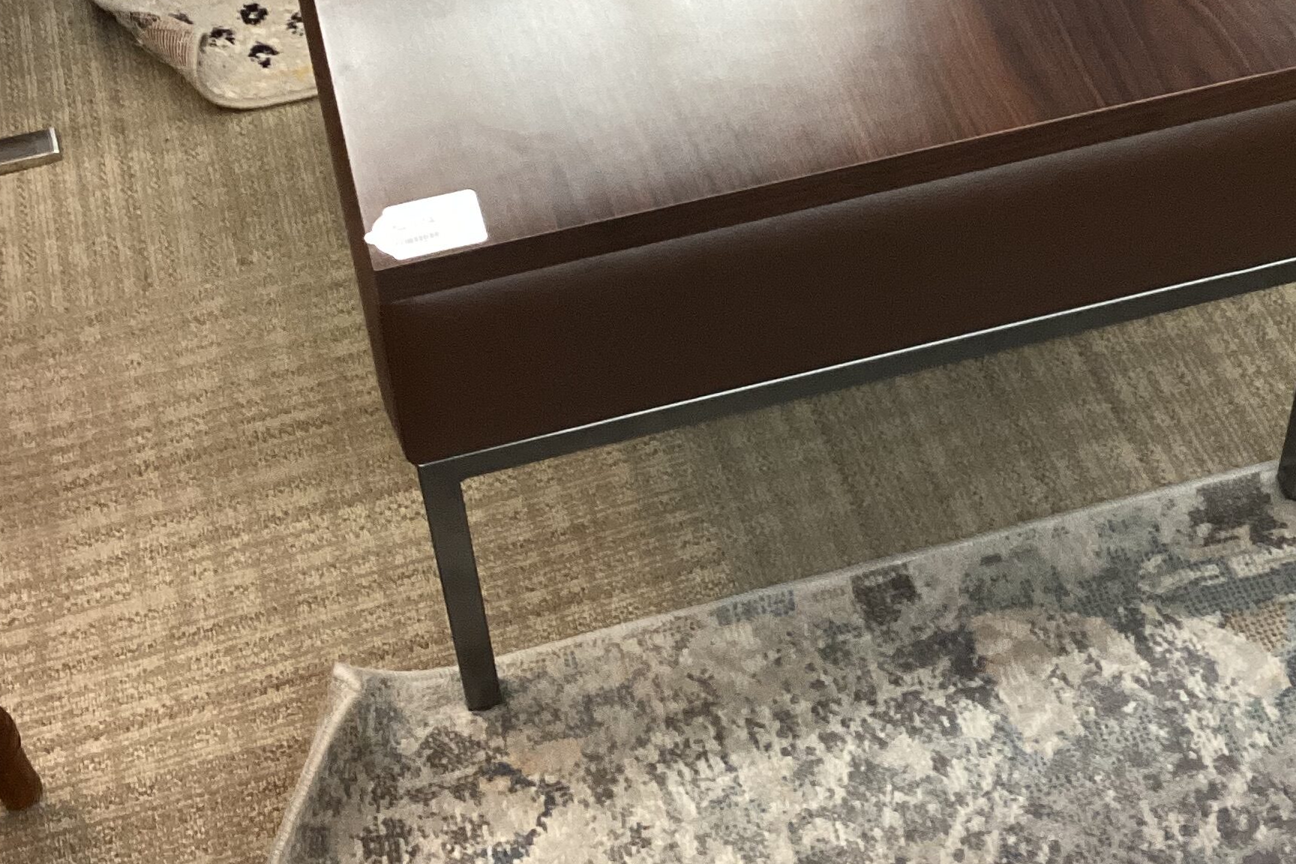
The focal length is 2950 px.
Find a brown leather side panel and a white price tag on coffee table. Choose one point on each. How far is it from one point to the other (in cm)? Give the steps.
Brown leather side panel: pixel (889, 267), depth ~ 172.5 cm
White price tag on coffee table: pixel (428, 226), depth ~ 161.7 cm
Difference across the image ~ 25.7 cm
Depth difference = 172.5 - 161.7 = 10.8 cm
Total distance = sqrt(difference across the image**2 + depth difference**2) = sqrt(25.7**2 + 10.8**2) = 27.9 cm
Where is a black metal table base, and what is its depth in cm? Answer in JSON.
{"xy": [850, 373], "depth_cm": 178.3}
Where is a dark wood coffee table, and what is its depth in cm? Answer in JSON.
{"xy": [805, 10], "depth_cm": 173.4}
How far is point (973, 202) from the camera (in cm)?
170.8
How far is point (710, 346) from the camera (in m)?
1.728
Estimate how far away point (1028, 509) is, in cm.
203.4
